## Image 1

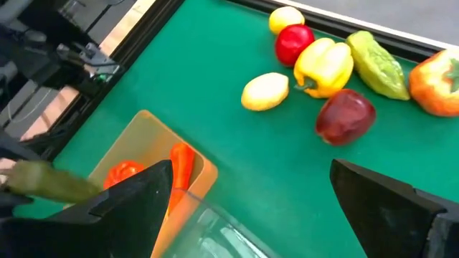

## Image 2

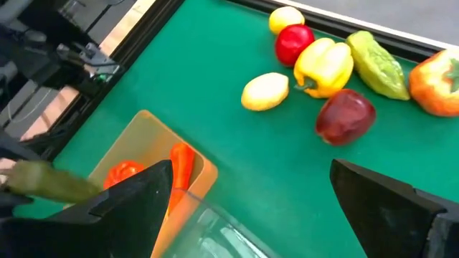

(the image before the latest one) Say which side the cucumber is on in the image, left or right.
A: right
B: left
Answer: B
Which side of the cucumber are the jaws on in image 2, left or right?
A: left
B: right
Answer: B
